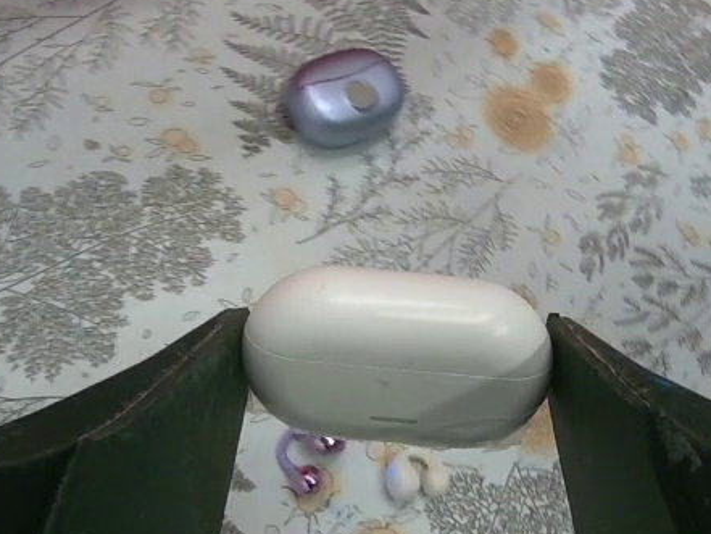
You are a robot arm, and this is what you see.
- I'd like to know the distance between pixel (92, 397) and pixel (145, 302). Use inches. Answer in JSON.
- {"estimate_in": 7.6}
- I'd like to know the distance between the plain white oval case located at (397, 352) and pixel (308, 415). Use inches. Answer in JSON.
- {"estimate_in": 0.9}
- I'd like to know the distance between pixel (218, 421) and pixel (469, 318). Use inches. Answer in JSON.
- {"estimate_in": 2.1}
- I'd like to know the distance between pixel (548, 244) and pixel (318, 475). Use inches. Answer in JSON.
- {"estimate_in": 7.0}
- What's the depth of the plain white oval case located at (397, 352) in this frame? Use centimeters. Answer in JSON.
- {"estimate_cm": 12.5}
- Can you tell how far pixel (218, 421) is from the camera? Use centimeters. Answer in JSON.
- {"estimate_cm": 12.7}
